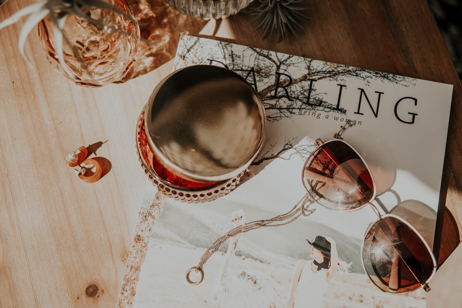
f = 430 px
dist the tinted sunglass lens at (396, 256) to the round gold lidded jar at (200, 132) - 186 mm
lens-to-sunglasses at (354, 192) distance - 348 mm
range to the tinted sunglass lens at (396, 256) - 340 mm
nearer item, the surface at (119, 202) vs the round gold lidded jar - The round gold lidded jar
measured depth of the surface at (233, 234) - 345 mm
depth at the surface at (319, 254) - 342 mm
